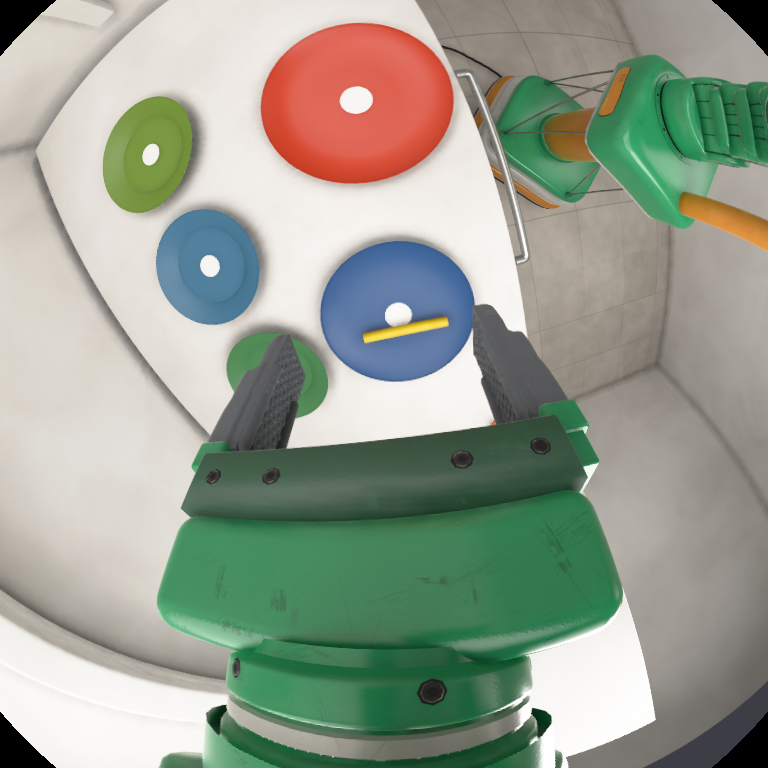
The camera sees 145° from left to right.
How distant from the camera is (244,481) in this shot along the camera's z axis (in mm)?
65

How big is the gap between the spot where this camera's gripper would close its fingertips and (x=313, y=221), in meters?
0.469

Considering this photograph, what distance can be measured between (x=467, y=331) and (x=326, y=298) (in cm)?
30.5

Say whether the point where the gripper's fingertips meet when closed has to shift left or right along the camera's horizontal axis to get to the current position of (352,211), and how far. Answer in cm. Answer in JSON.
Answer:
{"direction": "left", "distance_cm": 5.7}

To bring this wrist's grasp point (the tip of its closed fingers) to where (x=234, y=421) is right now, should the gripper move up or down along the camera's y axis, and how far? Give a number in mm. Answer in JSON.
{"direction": "down", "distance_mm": 34}

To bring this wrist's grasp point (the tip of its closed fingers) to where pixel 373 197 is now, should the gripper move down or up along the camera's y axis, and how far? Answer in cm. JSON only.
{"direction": "up", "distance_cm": 31.7}

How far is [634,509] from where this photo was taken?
1087 millimetres

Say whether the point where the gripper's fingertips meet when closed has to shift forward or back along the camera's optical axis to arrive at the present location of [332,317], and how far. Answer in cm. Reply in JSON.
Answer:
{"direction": "forward", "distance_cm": 45.9}

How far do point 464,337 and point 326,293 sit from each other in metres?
0.307

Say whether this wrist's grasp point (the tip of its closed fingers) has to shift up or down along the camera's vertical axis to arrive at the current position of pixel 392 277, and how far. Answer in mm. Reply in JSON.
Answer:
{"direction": "up", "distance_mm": 188}

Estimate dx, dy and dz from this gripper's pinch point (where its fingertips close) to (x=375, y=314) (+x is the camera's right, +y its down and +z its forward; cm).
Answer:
(-1.7, -12.4, 47.1)

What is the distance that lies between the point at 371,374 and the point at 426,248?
1.007 feet

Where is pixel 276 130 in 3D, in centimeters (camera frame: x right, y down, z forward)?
(-18.6, -43.9, 37.5)

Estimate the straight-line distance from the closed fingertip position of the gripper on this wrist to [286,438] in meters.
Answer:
0.067

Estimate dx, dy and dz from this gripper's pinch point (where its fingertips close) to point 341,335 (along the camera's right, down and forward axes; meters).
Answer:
(-0.090, -0.083, 0.489)

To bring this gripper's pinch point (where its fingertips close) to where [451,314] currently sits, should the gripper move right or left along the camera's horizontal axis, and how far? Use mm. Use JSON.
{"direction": "right", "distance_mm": 143}

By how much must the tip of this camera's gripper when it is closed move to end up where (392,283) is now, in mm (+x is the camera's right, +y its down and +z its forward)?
(17, -179, 430)

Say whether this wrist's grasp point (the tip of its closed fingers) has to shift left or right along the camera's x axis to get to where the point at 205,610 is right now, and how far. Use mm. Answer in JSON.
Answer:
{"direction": "left", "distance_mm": 33}

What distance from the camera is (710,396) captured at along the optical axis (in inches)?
42.29

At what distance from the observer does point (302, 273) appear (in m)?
0.565
